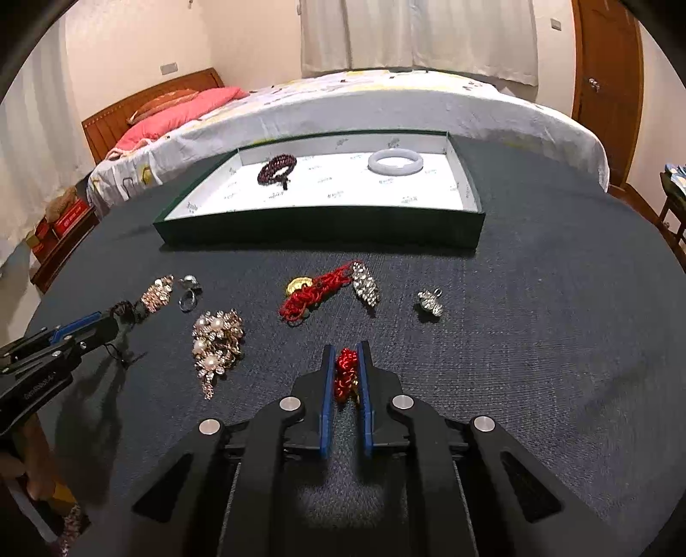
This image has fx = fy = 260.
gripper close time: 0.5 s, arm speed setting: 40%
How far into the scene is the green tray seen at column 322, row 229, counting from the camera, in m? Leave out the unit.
0.200
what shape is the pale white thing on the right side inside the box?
it's a round ring, like a bangle.
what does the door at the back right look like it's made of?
it looks like it's made of brown wood.
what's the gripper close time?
the gripper close time is 0.5 s.
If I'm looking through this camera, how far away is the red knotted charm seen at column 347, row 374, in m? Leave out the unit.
0.124
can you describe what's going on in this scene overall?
a gripper is reaching over a dark cloth-covered table scattered with small jewelry and charms, and it has something red between its jaws. a shallow box with a couple of round pieces in it sits further back on the table. behind that there's a bedroom with a bed, pale curtains and a door.
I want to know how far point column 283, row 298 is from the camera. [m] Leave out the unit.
0.178
